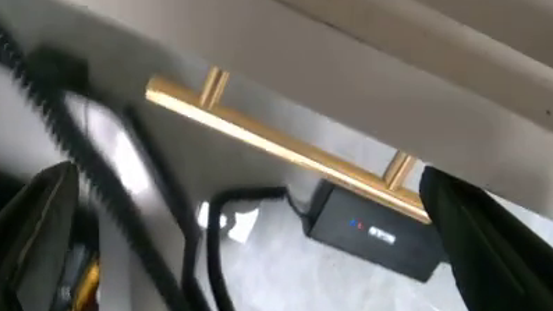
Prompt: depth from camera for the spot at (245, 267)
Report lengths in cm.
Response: 78.1 cm

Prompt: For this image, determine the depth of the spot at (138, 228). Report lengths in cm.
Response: 44.6 cm

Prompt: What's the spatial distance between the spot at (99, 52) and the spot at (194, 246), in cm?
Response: 30.8 cm

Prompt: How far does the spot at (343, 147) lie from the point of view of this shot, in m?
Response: 0.690 m

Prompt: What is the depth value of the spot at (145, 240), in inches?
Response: 17.6 in

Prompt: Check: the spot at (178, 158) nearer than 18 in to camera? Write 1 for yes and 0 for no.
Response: 0

